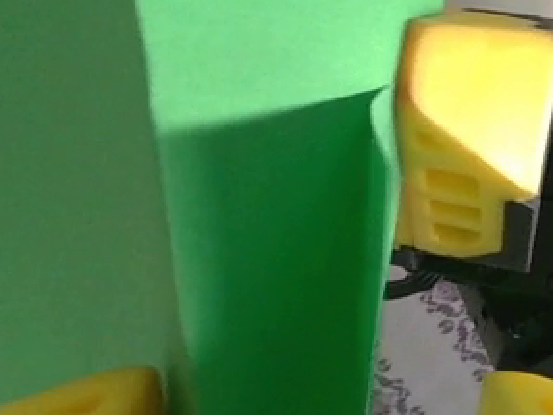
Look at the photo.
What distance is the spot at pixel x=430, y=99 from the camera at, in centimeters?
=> 12.7 cm.
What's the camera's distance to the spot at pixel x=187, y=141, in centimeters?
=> 8.4 cm.
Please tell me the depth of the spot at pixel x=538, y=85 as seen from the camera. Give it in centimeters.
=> 13.7 cm.
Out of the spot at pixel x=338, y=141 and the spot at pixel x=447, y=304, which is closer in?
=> The spot at pixel x=338, y=141.
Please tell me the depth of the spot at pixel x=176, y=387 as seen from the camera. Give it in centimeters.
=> 9.1 cm.
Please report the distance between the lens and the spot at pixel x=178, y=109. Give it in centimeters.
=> 8.3 cm.
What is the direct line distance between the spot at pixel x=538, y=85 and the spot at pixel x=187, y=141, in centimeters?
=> 8.0 cm.
